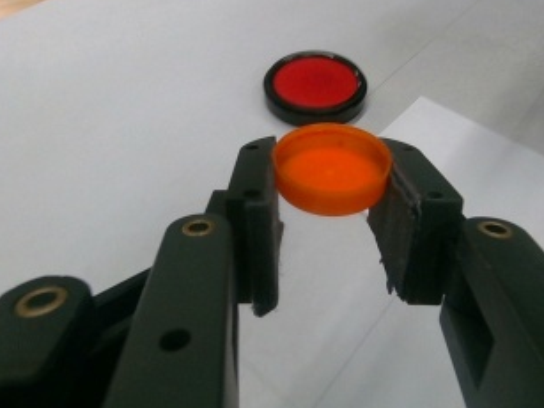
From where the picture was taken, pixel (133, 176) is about 229 mm away.
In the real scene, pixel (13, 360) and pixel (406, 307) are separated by 156 mm, point to point.
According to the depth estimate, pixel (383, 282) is 180 mm from the camera.
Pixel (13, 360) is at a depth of 51 mm.
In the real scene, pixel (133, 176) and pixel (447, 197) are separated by 190 mm, point to point.
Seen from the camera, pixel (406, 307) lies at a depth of 172 mm.
